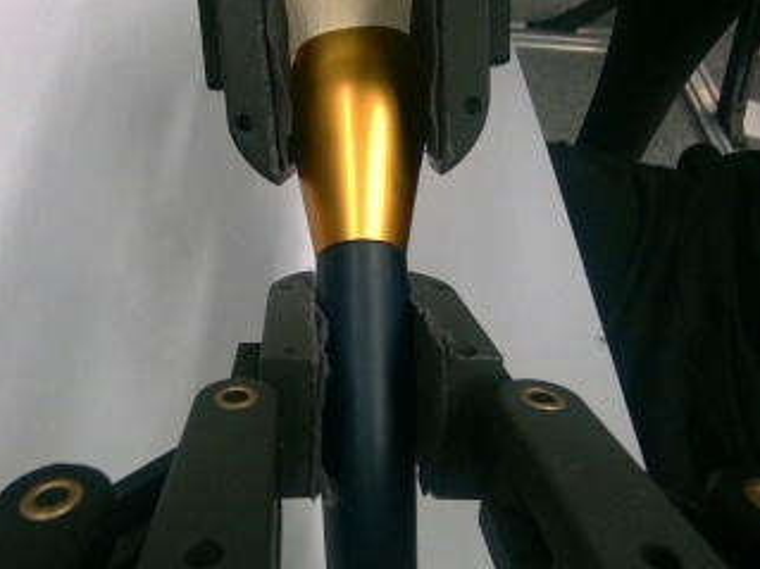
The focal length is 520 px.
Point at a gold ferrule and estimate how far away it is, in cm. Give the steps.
Position in the image: (358, 108)
Opposite edges: (356, 29), (362, 239)
Size in the image = √((362 − 356)² + (239 − 29)²) = 210 px
Real size ≈ 3.5 cm
Distance = focal length × real size ÷ size in the image = 520 × 3.5 ÷ 210 = 8.7 cm
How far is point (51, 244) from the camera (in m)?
0.184
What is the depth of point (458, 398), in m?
0.074
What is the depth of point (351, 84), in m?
0.085
